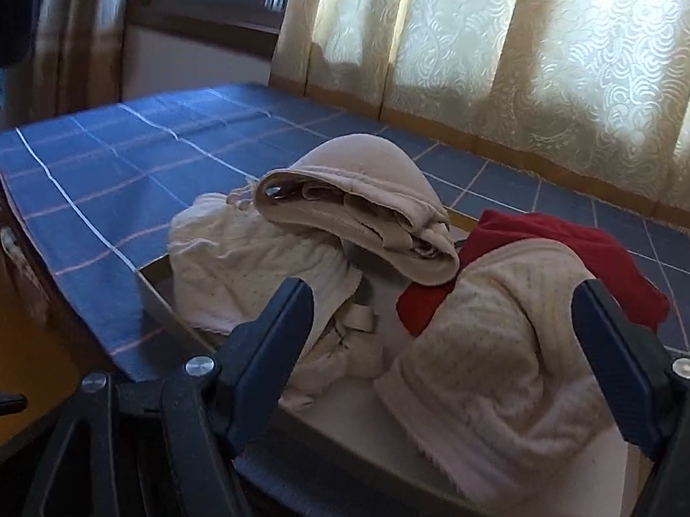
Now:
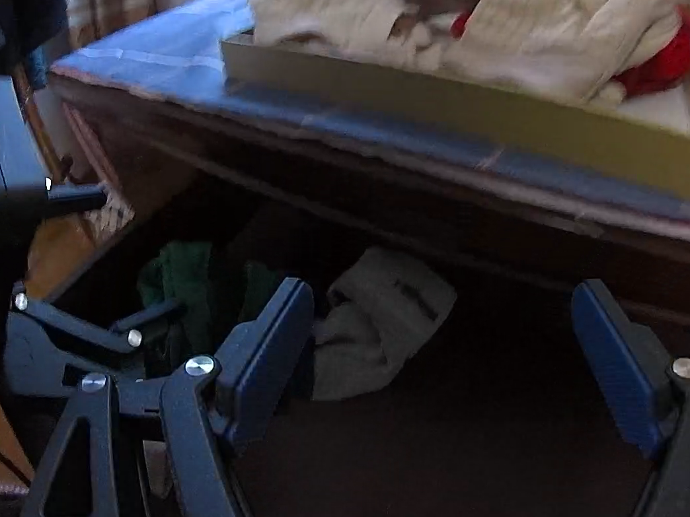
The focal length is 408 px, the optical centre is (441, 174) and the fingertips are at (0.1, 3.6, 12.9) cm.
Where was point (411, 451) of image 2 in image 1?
out of view
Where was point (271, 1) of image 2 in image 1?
[191, 261]
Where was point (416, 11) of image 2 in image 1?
[355, 288]
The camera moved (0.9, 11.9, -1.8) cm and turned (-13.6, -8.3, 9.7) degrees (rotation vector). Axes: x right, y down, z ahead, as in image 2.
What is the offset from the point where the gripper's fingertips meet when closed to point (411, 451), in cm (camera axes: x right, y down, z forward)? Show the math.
In image 1: out of view, so can't triangulate
Depth ≈ 20.1 cm
Right of the camera ≈ -1.7 cm
Down from the camera ≈ 16.5 cm
Offset = (right, down, depth) − fingertips = (-1.7, 16.5, 20.1) − (0.1, 3.6, 12.9) = (-1.8, 12.9, 7.2) cm
Is that point where the fingertips would close? no
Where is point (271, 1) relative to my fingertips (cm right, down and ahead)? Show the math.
In image 1: (191, 261)
Lens distortion: too large to triangulate
Depth ≈ 20.5 cm
Right of the camera ≈ -9.7 cm
Down from the camera ≈ -10.0 cm
Offset = (right, down, depth) − fingertips = (-9.7, -10.0, 20.5) − (0.1, 3.6, 12.9) = (-9.8, -13.6, 7.6) cm
Is that point where the fingertips would close? no
